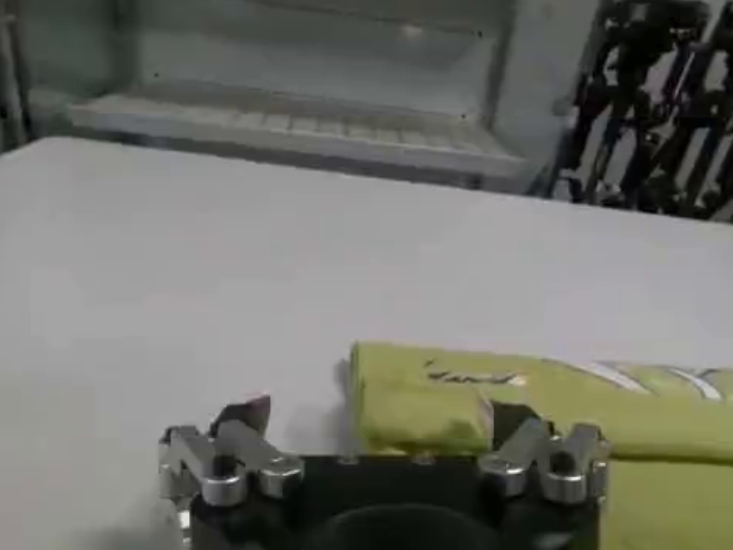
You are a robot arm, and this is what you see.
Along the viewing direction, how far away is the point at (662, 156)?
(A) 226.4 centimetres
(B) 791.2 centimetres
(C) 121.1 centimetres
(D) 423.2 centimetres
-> (C) 121.1 centimetres
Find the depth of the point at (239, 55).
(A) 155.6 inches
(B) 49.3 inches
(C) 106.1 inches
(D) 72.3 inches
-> (B) 49.3 inches
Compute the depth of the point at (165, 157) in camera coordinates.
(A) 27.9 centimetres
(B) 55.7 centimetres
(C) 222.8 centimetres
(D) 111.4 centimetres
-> (B) 55.7 centimetres
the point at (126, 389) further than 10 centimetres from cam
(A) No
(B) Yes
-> (B) Yes
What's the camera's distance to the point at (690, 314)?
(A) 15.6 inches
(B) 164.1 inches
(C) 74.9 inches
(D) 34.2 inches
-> (A) 15.6 inches
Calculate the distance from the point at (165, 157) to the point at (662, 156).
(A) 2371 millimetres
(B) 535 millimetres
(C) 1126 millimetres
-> (C) 1126 millimetres
